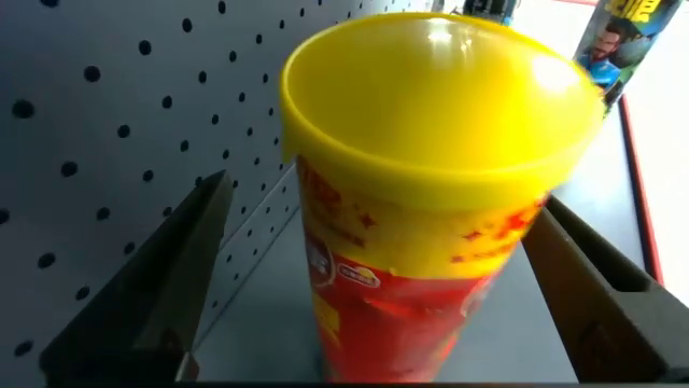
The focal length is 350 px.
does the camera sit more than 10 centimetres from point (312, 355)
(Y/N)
Y
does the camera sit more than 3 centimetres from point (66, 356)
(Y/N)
Y
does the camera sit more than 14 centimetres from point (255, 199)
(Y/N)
Y
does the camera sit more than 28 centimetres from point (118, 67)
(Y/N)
N
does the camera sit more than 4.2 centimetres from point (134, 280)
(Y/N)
Y
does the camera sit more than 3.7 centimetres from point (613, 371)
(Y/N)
Y
